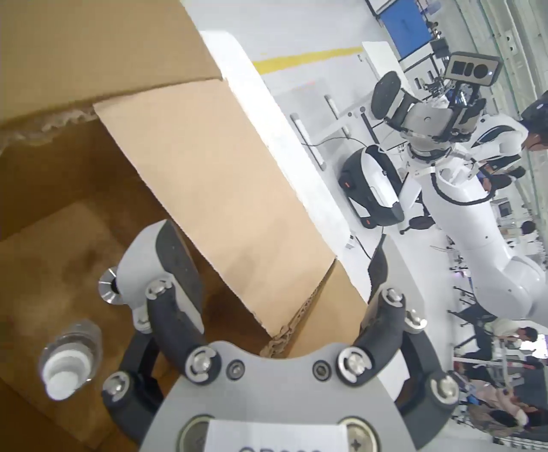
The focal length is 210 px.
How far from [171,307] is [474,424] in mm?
4648

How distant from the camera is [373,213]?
1730 mm

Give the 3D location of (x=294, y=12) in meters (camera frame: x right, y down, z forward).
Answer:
(0.166, -2.334, 2.081)

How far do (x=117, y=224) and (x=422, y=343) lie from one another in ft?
0.985

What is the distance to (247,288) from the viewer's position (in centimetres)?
17.0

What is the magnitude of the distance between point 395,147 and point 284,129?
2652 mm

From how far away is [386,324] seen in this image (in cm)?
7.4

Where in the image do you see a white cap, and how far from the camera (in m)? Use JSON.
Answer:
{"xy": [69, 368], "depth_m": 0.107}

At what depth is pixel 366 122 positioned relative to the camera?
2591 millimetres

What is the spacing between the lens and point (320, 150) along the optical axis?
1703mm

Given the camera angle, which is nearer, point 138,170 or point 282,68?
point 138,170

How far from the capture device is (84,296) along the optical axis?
8.09 inches

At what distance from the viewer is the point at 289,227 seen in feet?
0.690

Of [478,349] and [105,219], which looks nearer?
[105,219]

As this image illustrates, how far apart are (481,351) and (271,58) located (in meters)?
4.996

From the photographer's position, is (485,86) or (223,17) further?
(223,17)

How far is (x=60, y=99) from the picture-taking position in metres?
0.108

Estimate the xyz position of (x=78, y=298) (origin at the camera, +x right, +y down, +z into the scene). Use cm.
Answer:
(-21.1, 7.6, 20.2)
